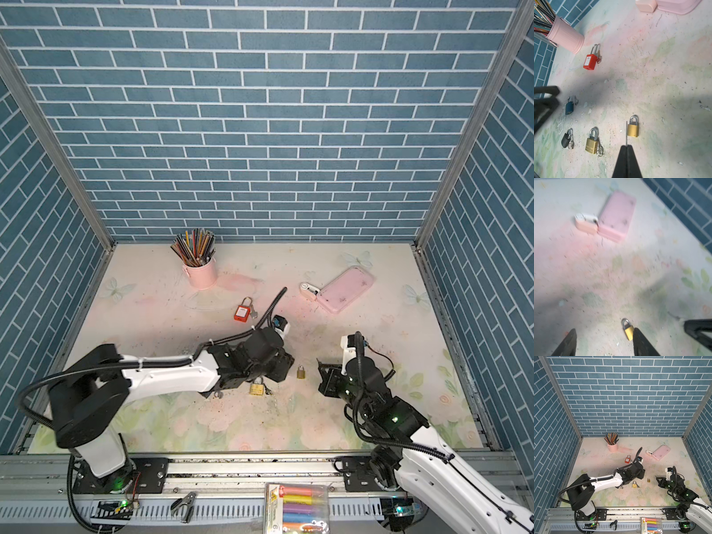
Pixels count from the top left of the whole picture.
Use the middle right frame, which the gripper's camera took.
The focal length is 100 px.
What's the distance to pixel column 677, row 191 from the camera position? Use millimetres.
535mm
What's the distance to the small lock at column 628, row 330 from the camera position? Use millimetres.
205mm
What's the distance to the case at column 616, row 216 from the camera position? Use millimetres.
314mm
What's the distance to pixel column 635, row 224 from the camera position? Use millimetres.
383mm
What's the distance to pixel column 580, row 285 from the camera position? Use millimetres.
211mm
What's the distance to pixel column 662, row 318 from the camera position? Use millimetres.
255mm
